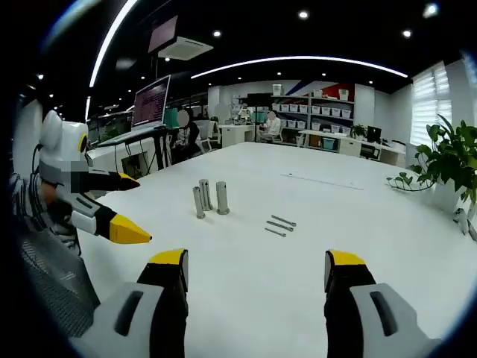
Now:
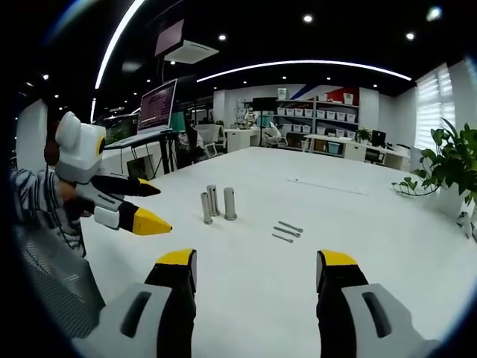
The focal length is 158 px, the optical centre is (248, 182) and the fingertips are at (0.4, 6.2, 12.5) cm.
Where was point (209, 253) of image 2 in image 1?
[202, 248]
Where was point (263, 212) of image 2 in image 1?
[257, 206]
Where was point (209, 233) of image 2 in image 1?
[202, 227]
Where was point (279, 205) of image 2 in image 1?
[273, 199]
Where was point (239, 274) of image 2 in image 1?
[232, 269]
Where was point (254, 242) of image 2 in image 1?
[247, 236]
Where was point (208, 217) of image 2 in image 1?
[200, 212]
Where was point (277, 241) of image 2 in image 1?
[270, 235]
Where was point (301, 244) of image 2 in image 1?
[295, 238]
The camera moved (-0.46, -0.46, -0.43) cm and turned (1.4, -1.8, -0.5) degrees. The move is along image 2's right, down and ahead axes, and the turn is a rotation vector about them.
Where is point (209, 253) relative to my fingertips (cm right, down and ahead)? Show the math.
Match in image 1: (202, 248)
Lens distortion: small
With the camera's turn undone = (202, 248) rotated by (-1.4, 1.8, 0.5) degrees = (206, 252)
Disparity in x = 206 - 209 = -3 px, too small to triangulate
Estimated depth ≈ 22.5 cm
Right of the camera ≈ -6.0 cm
Down from the camera ≈ 11.1 cm
Offset = (right, down, depth) - fingertips = (-6.0, 11.1, 22.5) - (0.4, 6.2, 12.5) = (-6.4, 4.9, 10.0) cm
Between the fingers? no
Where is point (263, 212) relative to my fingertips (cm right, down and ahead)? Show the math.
Match in image 1: (257, 206)
Lens distortion: small
With the camera's turn undone = (257, 206) rotated by (-1.4, 1.8, 0.5) degrees = (262, 210)
Disparity in y = 210 - 212 = -2 px, too small to triangulate
Estimated depth ≈ 34.3 cm
Right of the camera = (x - centre x) · depth / focal length = (263 - 248) · 34.3 / 158 = 3.3 cm
Down from the camera = (y - centre y) · depth / focal length = (212 - 182) · 34.3 / 158 = 6.5 cm
Offset = (right, down, depth) - fingertips = (3.3, 6.5, 34.3) - (0.4, 6.2, 12.5) = (2.9, 0.3, 21.8) cm
Between the fingers? no
